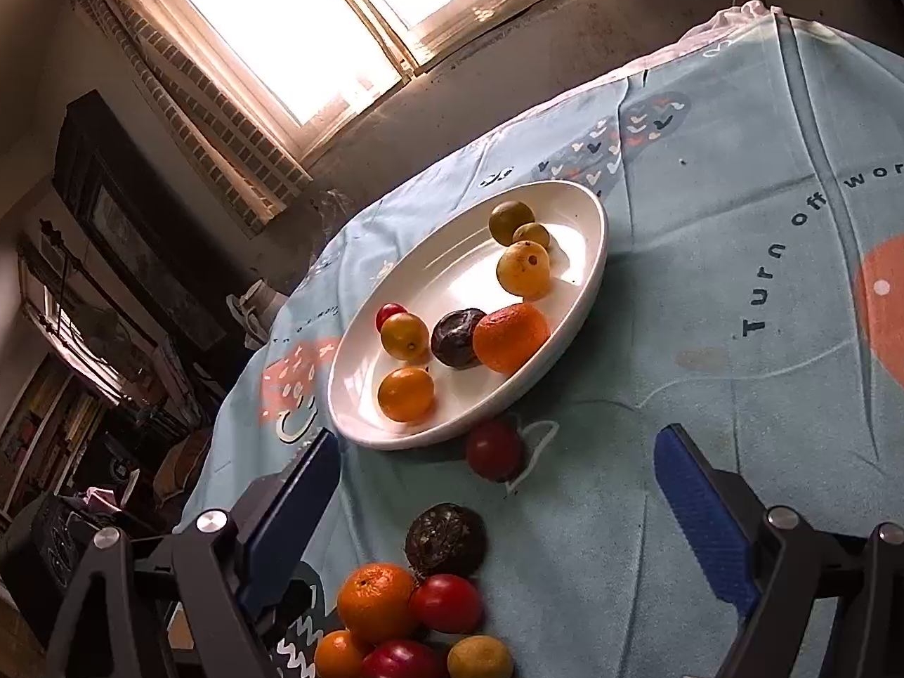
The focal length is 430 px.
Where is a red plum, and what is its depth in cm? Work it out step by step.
Position in the image: (494, 450)
Edges: (479, 425), (512, 479)
Apparent size = √((512 - 479)² + (479 - 425)²) = 63 px
Real size ≈ 3.3 cm
Depth = focal length · real size / apparent size = 430 · 3.3 / 63 = 22.5 cm
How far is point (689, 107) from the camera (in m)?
0.32
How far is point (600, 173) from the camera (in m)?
0.34
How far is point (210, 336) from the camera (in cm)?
155.8
